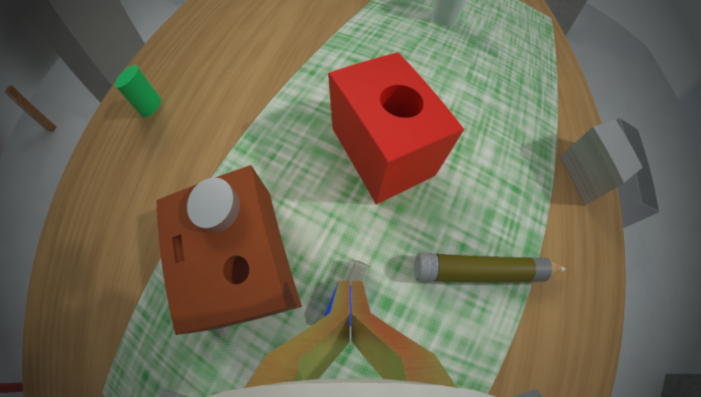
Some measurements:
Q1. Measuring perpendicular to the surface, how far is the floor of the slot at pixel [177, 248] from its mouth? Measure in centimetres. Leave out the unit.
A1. 0.4

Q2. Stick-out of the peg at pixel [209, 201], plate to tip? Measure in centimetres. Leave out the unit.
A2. 0.9

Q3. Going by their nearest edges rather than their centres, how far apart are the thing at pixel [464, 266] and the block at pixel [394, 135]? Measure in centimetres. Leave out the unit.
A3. 4.1

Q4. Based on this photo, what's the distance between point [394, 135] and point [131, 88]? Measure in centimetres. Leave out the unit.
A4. 23.0

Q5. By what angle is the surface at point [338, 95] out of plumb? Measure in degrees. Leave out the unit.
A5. 1

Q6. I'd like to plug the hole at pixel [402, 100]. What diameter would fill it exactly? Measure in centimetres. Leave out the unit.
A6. 2.4

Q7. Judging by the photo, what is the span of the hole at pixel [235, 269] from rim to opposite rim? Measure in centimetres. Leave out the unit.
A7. 1.4

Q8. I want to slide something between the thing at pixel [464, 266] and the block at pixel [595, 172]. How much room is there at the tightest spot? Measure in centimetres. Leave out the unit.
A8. 7.2

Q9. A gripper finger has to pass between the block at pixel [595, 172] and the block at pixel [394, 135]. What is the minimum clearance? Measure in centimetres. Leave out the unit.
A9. 13.2

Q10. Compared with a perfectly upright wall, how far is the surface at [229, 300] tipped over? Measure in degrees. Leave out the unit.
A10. 90

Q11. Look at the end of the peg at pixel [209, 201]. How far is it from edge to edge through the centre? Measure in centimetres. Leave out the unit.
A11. 2.7

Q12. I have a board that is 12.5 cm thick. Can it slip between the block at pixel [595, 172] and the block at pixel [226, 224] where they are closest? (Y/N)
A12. Y

